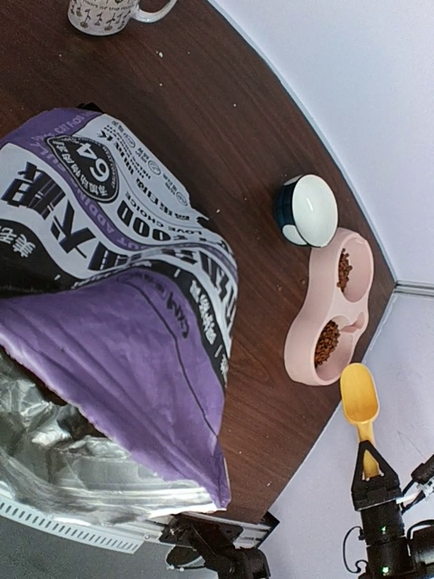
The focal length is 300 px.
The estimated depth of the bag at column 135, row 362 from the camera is 0.081 m.
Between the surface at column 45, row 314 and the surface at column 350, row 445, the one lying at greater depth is the surface at column 350, row 445.
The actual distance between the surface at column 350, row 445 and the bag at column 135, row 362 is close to 0.716 m.
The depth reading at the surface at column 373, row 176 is 0.536 m.
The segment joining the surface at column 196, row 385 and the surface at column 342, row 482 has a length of 0.670 m.
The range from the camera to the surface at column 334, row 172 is 0.541 m.
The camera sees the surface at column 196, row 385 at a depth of 0.109 m.
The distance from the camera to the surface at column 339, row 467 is 0.590 m.
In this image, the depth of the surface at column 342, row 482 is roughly 0.559 m.
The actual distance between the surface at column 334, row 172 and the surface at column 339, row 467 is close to 0.651 m.
